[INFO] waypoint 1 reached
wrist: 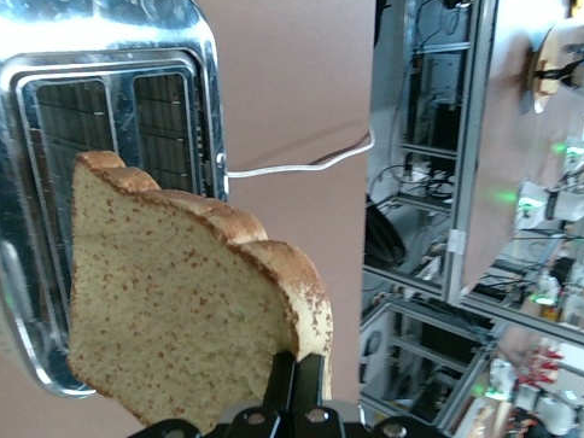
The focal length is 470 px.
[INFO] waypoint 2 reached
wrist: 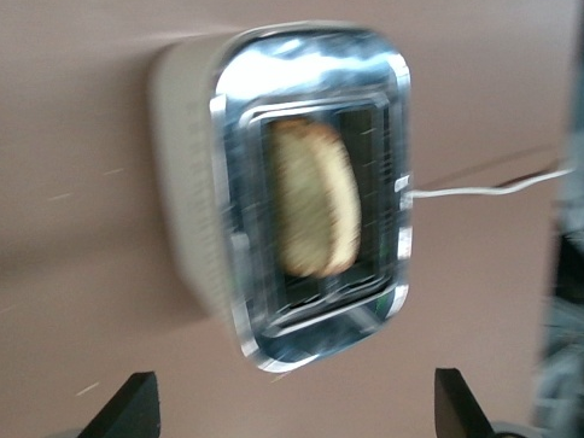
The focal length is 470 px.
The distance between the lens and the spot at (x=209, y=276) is 38 cm.
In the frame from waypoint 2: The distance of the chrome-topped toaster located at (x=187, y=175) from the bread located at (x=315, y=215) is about 11 cm.
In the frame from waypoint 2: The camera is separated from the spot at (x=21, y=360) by 44 cm.
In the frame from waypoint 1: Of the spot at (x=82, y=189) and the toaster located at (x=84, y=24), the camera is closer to the spot at (x=82, y=189).
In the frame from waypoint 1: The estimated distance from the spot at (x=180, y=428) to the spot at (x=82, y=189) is 12 cm.
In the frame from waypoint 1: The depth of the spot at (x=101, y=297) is 21 cm.
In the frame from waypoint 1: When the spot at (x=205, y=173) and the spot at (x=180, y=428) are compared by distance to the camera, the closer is the spot at (x=180, y=428).
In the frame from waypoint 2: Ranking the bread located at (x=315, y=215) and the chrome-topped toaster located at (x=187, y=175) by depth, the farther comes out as the chrome-topped toaster.
